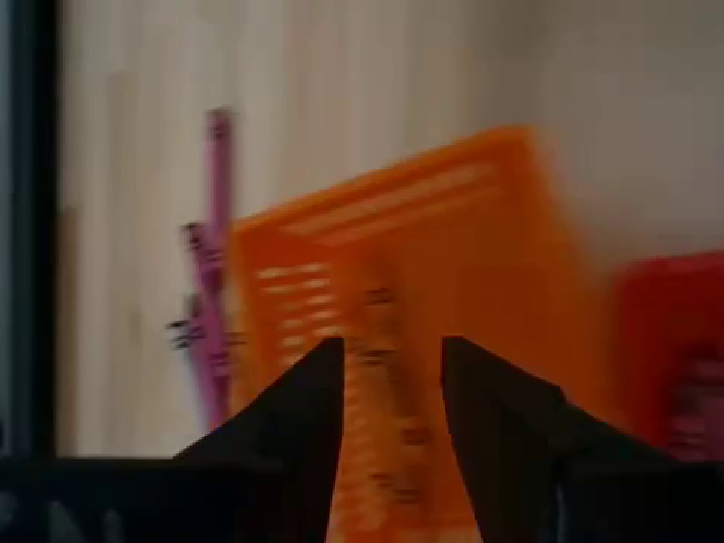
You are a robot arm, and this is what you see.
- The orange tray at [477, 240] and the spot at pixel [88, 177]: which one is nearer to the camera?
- The orange tray at [477, 240] is the nearer one.
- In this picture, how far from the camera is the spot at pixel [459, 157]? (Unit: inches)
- I'd estimate 5.8 in.
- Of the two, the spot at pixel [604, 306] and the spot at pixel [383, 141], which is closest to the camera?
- The spot at pixel [604, 306] is nearer.
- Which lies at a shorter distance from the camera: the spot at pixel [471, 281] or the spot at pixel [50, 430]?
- Should be the spot at pixel [471, 281].
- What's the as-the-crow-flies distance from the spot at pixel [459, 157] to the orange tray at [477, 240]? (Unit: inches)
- About 2.2 in, straight-line.
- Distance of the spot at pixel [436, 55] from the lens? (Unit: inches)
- I'd estimate 8.0 in.
